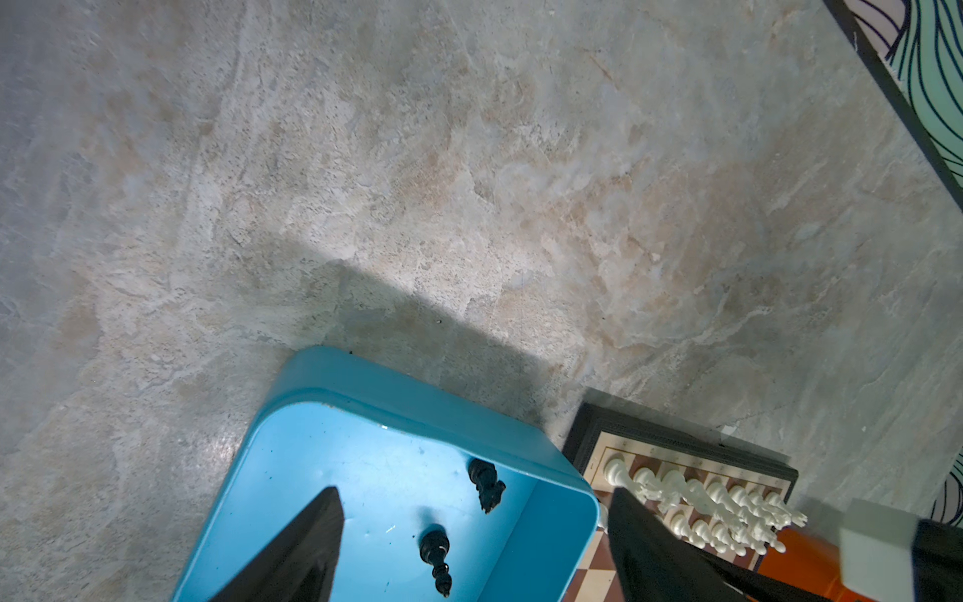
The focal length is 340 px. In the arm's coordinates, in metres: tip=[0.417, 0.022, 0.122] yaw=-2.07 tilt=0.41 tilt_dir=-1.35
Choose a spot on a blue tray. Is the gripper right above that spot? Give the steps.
Blue tray: at (362, 433)
Going straight down, the gripper lands at: (410, 364)
Offset right in the picture ≈ -0.028 m
Offset up in the picture ≈ -0.036 m
Picture right, in the arm's axes = (cos(yaw), sin(yaw)) = (cos(-2.07), sin(-2.07)) = (-0.479, -0.878)
Picture up, in the arm's axes = (-sin(yaw), cos(yaw)) = (0.878, -0.479)
Move = offset right × picture right + offset up × picture up = -0.028 × (-0.479, -0.878) + (-0.036) × (0.878, -0.479) = (-0.018, 0.042) m
New position = tip + move = (0.417, 0.022) + (-0.018, 0.042) = (0.399, 0.064) m
Distance to move = √((-0.018)² + 0.042²) = 0.046 m
Lined up (within 0.02 m)? 0.046 ≥ 0.02, so no
